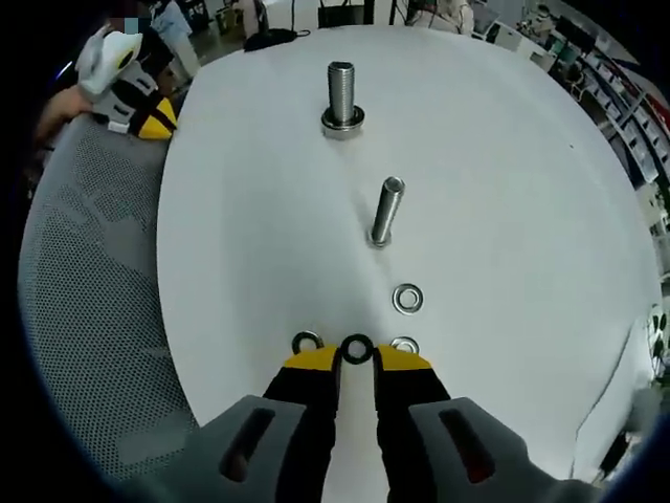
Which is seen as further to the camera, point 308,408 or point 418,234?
point 418,234

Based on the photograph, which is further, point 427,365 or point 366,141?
point 366,141

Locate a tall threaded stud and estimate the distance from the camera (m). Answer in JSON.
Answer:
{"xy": [343, 95], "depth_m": 0.135}

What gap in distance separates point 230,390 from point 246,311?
0.058 meters

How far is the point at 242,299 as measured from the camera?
13.3 centimetres

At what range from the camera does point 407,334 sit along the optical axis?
126 millimetres

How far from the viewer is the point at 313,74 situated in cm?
22.1

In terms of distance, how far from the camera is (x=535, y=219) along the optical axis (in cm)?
15.5

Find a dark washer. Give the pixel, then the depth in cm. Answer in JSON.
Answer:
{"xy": [356, 350], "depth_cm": 12.3}

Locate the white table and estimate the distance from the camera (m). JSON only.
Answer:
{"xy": [504, 190], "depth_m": 0.163}

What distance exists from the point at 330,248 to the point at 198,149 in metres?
0.188

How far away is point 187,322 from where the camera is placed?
0.126 m

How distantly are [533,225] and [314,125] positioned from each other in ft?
0.750

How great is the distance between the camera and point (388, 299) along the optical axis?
134mm

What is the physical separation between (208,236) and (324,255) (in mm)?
93

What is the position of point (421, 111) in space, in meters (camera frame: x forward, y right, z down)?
(0.194, 0.080, -0.150)

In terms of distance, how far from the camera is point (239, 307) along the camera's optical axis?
13.1 cm

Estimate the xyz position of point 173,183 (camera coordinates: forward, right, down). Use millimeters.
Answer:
(167, -177, -69)

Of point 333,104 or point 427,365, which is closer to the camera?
point 427,365

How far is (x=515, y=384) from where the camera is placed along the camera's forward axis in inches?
4.33

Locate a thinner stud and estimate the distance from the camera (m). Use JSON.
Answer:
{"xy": [385, 212], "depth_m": 0.106}
